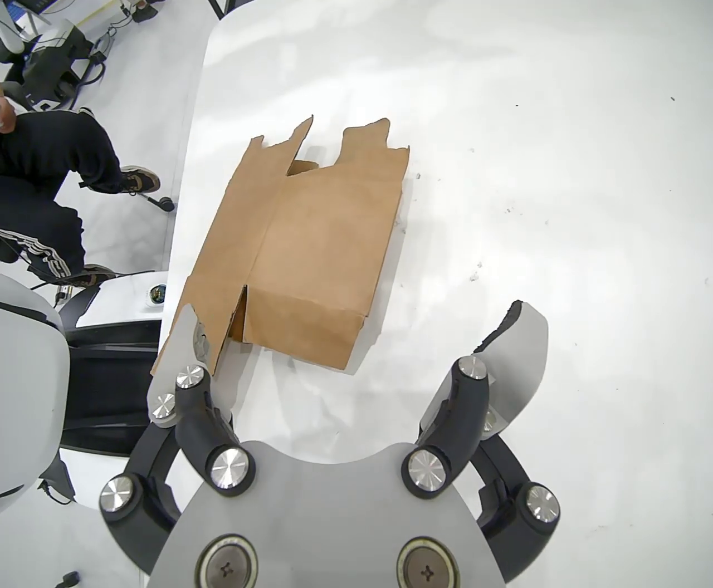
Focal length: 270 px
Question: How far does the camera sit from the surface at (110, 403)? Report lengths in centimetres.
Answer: Looks like 55.2 cm.

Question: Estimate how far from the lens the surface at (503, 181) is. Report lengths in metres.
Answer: It's roughly 0.178 m from the lens.

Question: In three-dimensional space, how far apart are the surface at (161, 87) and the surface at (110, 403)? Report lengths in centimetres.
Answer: About 192.8 cm, straight-line.

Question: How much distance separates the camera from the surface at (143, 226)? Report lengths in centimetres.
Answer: 122.6 cm or so.

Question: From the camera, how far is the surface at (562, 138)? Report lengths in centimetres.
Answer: Maybe 17.3 cm.

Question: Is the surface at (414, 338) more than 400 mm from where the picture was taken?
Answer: No.

